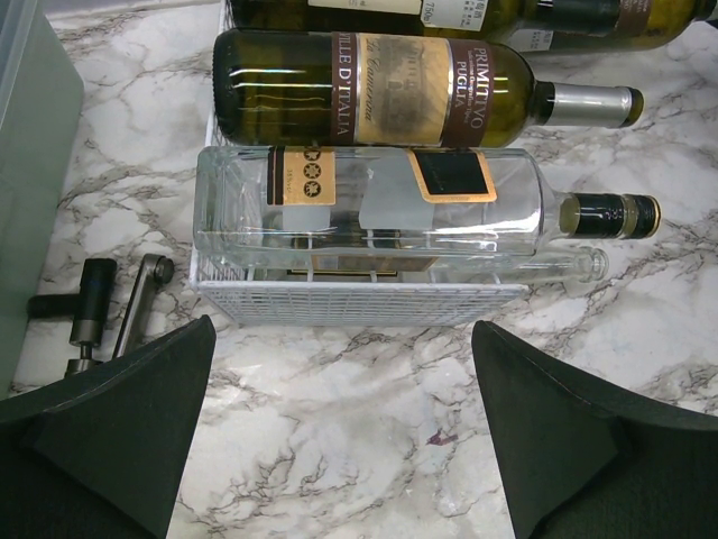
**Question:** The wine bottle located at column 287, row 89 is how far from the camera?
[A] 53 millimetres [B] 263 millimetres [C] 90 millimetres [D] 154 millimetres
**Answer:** B

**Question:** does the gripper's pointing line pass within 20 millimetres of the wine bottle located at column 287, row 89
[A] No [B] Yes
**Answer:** A

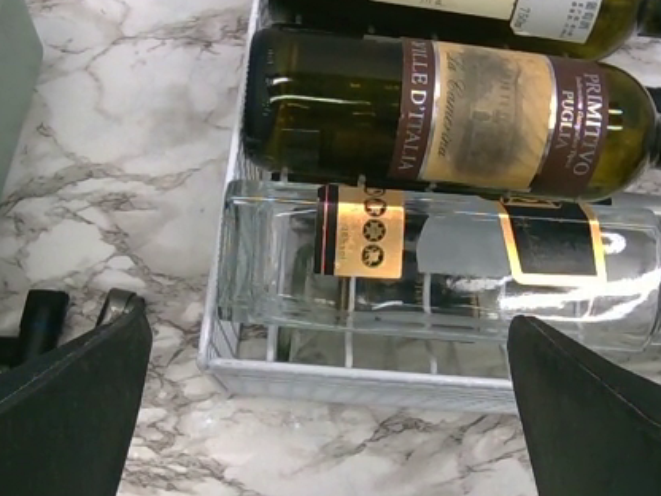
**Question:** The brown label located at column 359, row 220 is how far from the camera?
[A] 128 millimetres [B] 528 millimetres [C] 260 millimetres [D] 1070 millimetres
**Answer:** C

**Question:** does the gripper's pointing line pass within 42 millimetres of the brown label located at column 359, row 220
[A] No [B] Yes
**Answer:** A

